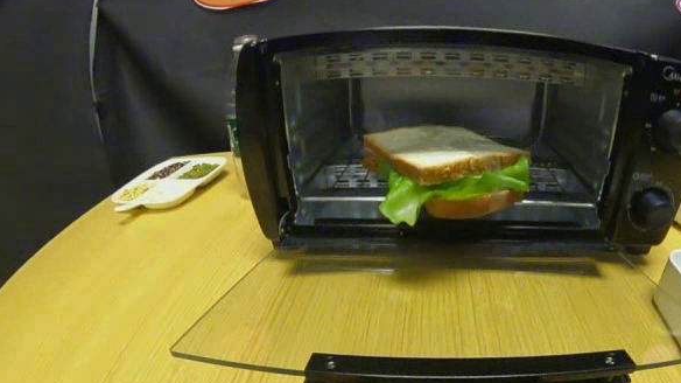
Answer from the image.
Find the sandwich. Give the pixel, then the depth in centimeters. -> <447, 169>, 24.4 centimetres
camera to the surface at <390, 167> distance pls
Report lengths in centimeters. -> 28.1 centimetres
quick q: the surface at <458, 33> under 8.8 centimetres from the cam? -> Nope
